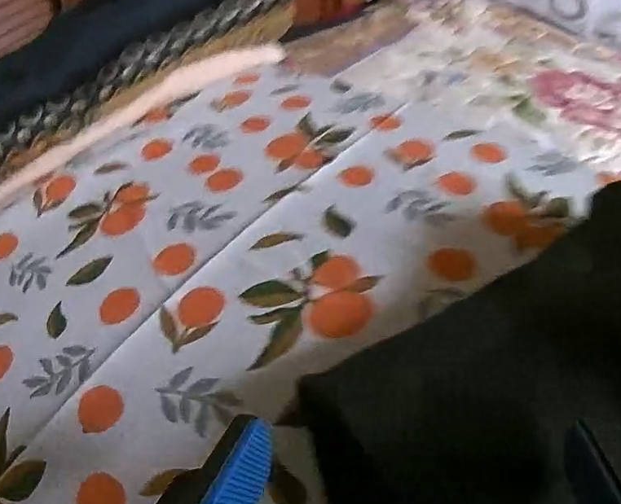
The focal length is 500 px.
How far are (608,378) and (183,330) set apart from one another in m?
0.167

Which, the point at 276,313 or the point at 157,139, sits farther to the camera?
the point at 157,139

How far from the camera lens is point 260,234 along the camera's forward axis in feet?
0.831

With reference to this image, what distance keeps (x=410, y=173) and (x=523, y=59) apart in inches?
36.37

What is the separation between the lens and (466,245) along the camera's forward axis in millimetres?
230

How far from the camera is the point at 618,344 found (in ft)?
0.426

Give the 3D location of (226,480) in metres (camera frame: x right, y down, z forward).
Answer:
(-0.017, 0.042, 0.086)

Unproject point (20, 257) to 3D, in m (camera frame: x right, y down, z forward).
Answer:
(-0.169, 0.000, 0.257)

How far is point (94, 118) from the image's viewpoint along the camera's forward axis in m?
0.348

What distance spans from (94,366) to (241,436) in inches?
5.13

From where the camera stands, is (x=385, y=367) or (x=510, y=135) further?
(x=510, y=135)

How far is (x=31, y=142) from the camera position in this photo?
32.2 cm

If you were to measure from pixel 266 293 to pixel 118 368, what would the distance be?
7.4 centimetres

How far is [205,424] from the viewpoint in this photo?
0.180m

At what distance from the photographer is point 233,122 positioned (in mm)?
345

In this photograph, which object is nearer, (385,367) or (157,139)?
(385,367)

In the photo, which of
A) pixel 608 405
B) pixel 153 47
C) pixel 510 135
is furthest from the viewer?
pixel 153 47

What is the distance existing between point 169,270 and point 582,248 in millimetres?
185

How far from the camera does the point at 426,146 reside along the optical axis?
29.6cm

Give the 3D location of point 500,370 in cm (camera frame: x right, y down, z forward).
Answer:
(5.6, 3.6, 14.0)

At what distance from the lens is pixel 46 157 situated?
331 millimetres

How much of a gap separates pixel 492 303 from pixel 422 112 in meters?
0.198

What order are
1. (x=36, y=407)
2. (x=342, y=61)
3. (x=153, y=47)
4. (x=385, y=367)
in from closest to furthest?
(x=385, y=367) < (x=36, y=407) < (x=153, y=47) < (x=342, y=61)
